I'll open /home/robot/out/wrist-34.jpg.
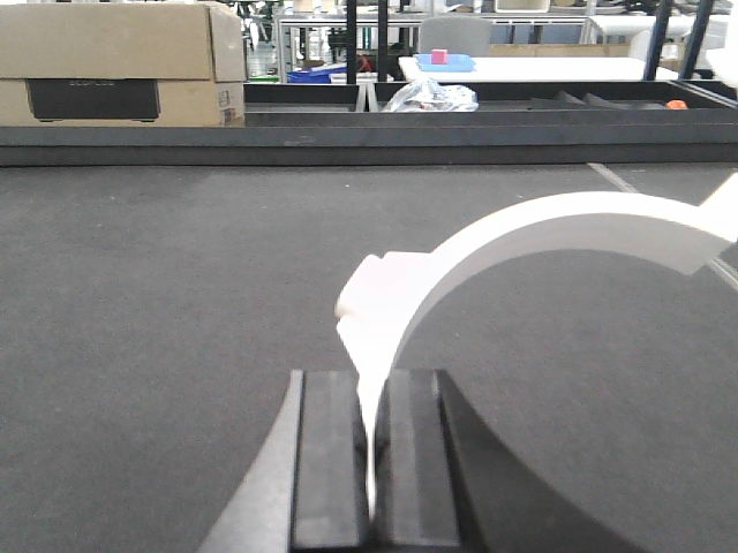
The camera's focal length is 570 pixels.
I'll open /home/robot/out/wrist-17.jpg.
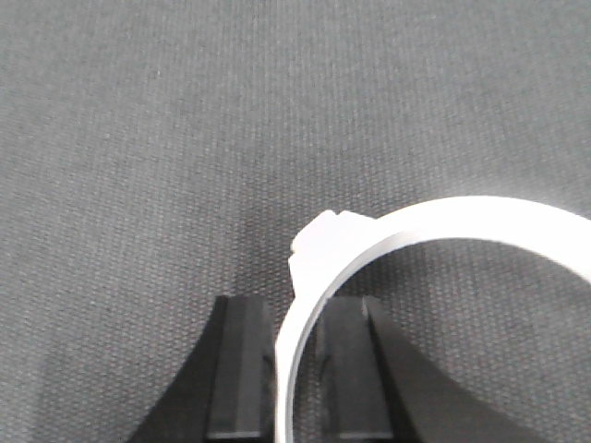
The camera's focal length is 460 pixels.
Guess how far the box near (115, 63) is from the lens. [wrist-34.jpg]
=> 108.9 cm
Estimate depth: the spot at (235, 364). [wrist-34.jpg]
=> 58.0 cm
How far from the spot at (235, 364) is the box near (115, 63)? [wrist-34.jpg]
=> 78.0 cm
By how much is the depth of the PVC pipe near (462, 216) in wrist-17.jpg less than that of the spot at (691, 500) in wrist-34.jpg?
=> 28.7 cm
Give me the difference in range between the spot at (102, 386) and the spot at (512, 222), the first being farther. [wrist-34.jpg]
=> 38.3 cm
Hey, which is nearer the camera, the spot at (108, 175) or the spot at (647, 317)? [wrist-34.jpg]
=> The spot at (647, 317)
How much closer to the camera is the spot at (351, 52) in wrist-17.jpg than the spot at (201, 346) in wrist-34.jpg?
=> 42.9 cm
